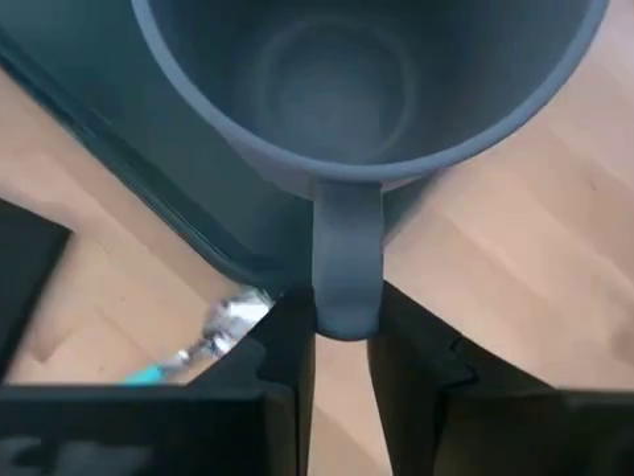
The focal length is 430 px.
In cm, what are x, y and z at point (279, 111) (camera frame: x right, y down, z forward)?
(-1.3, -4.4, 14.9)

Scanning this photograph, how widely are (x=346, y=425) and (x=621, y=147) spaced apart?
0.24 meters

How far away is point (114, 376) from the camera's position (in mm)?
245

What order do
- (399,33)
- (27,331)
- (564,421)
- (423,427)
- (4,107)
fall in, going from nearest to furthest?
(564,421) < (423,427) < (399,33) < (27,331) < (4,107)

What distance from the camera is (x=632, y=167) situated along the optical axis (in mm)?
281

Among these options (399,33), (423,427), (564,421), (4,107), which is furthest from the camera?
(4,107)

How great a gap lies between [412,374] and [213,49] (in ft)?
0.33

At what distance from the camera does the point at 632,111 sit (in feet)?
0.95

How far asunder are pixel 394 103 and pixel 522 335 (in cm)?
17.3

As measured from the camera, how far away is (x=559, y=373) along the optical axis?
0.25 m

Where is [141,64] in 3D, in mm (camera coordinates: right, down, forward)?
(-122, -121, 291)

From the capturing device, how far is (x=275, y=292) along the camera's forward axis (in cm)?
23.8

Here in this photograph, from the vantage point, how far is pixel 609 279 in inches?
10.36

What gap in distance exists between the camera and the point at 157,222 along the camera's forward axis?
26.7cm

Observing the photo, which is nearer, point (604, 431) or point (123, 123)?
point (604, 431)

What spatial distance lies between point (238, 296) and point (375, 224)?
0.18 metres

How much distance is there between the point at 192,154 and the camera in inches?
10.80

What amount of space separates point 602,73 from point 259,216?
24.8 centimetres

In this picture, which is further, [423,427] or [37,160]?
[37,160]

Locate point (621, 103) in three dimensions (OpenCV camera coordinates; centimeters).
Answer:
(19.9, -8.8, 29.1)

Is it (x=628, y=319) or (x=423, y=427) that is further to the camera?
(x=628, y=319)

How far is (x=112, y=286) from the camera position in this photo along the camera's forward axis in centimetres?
25.7

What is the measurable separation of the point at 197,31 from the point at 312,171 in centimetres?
6.0
